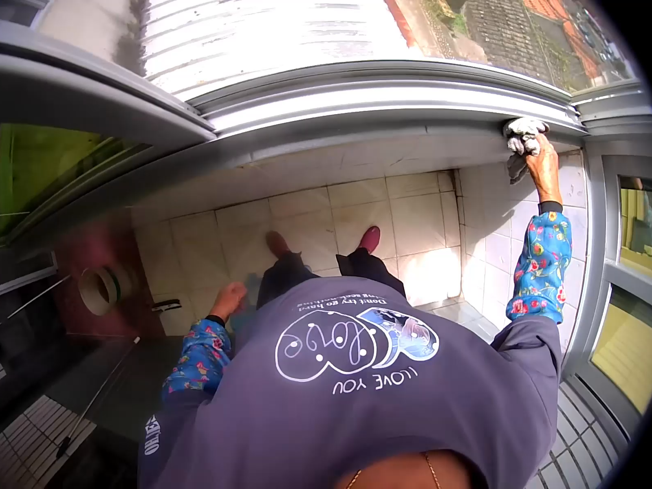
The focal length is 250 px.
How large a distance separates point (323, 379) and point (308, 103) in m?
0.344

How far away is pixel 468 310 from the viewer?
1.080m

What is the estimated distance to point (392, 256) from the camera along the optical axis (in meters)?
1.225

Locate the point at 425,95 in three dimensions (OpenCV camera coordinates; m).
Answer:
(0.160, -0.227, 0.316)

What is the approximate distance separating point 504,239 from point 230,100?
3.352 ft

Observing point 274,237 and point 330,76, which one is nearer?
point 330,76

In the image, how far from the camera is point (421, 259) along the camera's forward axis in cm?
123.0

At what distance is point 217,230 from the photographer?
1205mm

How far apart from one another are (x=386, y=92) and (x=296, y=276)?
0.883 meters

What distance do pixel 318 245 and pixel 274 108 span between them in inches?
36.92

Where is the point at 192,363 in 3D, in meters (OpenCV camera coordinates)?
(-0.207, 0.191, 0.327)

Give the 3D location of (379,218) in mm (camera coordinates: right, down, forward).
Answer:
(259, -122, 1192)

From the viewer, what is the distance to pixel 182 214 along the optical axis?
45.76 inches

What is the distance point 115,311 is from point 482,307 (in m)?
1.887

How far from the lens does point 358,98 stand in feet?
1.058

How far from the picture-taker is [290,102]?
32.5 cm

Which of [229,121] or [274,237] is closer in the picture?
[229,121]

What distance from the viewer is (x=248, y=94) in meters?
0.322

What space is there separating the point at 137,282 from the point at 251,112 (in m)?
1.351

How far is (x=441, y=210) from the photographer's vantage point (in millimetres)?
1172
